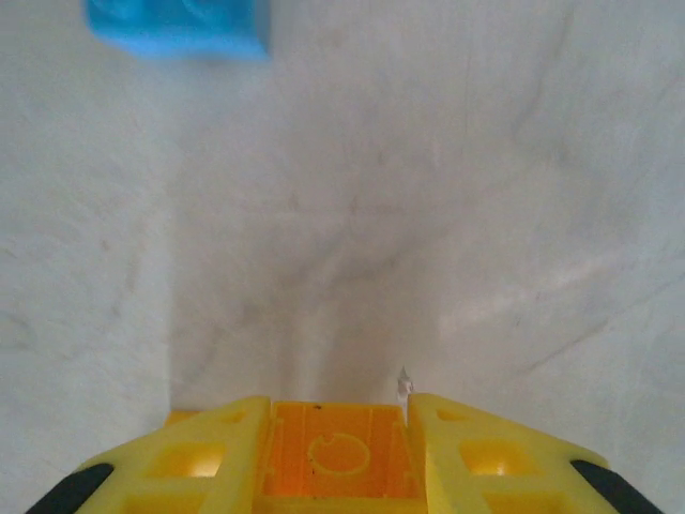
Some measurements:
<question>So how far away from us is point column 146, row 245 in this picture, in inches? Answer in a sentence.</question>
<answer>The z-distance from the camera to point column 146, row 245 is 4.2 in.</answer>
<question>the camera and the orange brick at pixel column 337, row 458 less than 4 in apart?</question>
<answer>yes</answer>
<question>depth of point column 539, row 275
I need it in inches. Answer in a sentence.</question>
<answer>Point column 539, row 275 has a depth from the camera of 4.3 in.</answer>
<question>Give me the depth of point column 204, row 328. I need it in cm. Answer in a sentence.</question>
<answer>Point column 204, row 328 is at a depth of 11.3 cm.</answer>
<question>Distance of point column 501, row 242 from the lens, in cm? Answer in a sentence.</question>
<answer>From the lens, point column 501, row 242 is about 10.7 cm away.</answer>
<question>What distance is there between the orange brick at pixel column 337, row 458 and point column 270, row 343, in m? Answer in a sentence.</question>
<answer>As the crow flies, the orange brick at pixel column 337, row 458 to point column 270, row 343 is 0.041 m.</answer>
